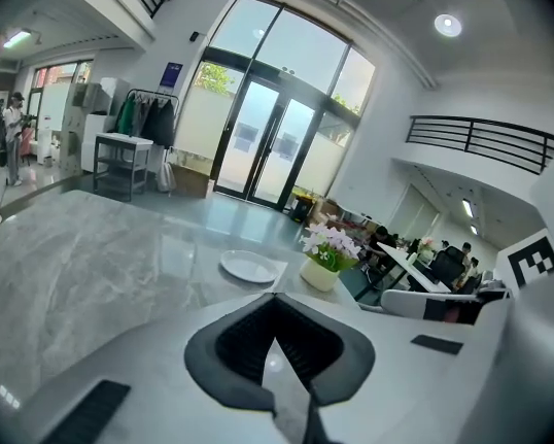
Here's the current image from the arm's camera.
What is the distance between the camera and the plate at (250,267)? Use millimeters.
about 461 millimeters
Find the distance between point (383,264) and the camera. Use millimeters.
about 2768 millimeters
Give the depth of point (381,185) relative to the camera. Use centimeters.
about 346.5 centimeters
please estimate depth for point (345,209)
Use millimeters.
about 3033 millimeters
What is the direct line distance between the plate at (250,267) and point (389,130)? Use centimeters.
about 427.1 centimeters
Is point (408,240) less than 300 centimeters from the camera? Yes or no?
no
